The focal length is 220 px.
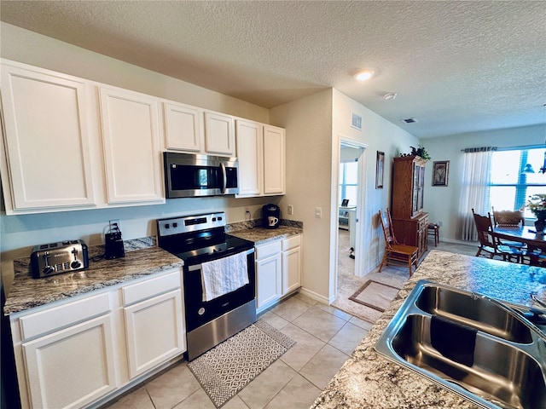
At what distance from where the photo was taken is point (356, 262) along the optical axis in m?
3.64

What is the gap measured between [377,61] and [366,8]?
73 cm

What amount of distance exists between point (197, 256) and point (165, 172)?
82cm

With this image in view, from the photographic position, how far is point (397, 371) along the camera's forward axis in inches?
30.2

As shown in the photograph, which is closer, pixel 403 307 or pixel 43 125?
pixel 403 307

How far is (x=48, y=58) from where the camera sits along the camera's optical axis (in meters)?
1.68

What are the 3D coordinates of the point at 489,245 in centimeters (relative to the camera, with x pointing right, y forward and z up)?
(368, 375, -70)

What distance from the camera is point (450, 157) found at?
5.41 m

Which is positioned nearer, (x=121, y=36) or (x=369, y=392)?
(x=369, y=392)

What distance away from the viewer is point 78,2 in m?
1.34

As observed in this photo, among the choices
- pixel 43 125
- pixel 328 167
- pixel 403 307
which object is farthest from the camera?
pixel 328 167

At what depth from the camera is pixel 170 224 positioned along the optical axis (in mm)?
2268

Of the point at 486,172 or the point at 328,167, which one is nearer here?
the point at 328,167

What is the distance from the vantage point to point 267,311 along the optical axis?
2.68 m

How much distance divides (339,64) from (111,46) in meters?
1.94

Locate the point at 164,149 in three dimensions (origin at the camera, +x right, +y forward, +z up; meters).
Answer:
(-0.99, 2.01, 0.50)

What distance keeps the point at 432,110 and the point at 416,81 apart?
136 centimetres

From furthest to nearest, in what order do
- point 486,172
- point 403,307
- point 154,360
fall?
point 486,172 → point 154,360 → point 403,307

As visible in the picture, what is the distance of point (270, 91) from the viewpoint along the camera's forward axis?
2664 mm

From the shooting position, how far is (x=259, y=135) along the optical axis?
9.06 feet

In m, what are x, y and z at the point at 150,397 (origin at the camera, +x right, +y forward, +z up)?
(-0.91, 1.65, -1.44)

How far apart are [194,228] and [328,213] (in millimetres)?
1576

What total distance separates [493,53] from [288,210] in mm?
2488
